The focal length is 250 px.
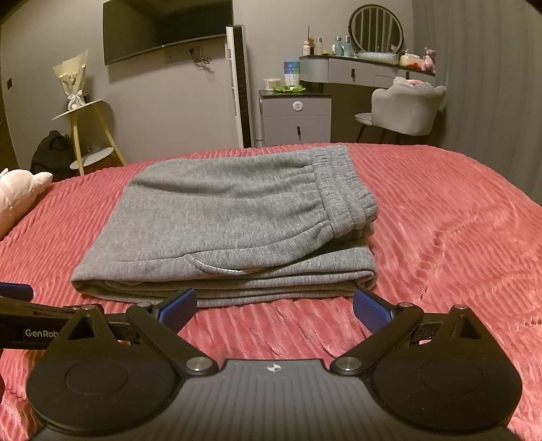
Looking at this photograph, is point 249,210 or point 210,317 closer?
point 210,317

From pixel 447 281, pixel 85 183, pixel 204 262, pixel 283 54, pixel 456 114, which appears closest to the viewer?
pixel 204 262

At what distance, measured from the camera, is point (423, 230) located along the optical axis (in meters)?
0.318

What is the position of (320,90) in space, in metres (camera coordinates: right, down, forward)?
(0.277, -0.840, 1.343)

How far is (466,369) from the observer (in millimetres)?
43

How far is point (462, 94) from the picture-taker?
3.351ft

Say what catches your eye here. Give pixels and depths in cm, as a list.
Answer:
- pants [237,217]: 26.5 cm
- waistband [342,190]: 24.1 cm

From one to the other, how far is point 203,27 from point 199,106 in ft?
1.985

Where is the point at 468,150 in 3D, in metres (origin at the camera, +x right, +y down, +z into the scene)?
(1.140, -0.465, 1.104)

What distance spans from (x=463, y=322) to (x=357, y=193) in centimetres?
17.2

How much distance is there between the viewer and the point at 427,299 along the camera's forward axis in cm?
23.0

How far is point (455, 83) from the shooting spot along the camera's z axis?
105.2 centimetres

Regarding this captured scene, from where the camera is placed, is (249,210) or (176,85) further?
(176,85)

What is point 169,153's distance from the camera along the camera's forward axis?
1793 mm

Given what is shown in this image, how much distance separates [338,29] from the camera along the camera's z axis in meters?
1.288

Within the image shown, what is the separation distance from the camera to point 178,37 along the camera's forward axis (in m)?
1.235

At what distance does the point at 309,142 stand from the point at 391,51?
3.424 feet

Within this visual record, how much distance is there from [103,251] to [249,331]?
0.629ft
